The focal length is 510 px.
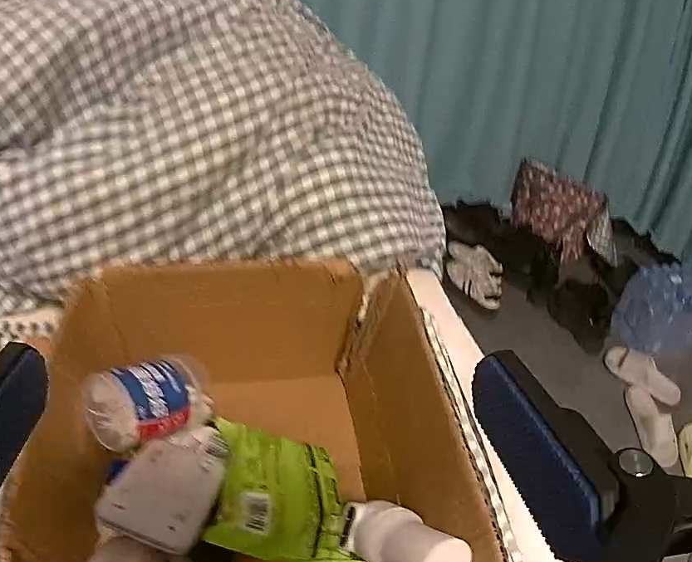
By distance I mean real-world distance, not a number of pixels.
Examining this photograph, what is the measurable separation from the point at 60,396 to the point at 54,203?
218 millimetres

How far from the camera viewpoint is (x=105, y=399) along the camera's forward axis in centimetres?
33.6

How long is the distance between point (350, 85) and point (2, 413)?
0.601 metres

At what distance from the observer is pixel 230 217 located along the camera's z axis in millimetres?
512

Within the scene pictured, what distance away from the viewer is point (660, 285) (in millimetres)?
1424

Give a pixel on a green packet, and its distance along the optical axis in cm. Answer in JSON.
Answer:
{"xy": [274, 482], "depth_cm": 33.3}

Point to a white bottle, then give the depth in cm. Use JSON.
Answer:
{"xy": [409, 545], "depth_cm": 26.6}

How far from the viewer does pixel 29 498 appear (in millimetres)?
238

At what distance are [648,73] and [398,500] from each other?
1.976 m

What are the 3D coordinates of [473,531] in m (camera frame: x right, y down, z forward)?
(0.076, 0.144, 0.262)

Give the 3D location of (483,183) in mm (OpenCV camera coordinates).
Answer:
(521, -346, 1849)

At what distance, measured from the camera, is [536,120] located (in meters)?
1.725

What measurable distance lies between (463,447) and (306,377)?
23.5 cm

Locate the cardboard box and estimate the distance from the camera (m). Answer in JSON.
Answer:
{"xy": [286, 315], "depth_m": 0.443}

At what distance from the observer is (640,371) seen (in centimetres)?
138.7

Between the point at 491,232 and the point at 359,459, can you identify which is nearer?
the point at 359,459

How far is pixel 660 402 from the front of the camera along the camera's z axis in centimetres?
130.9

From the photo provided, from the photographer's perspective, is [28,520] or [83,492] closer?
[28,520]

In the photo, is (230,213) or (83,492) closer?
(83,492)

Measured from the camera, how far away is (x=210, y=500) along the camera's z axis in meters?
0.323

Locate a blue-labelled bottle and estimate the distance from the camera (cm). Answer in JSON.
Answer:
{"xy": [143, 399], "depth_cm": 33.8}
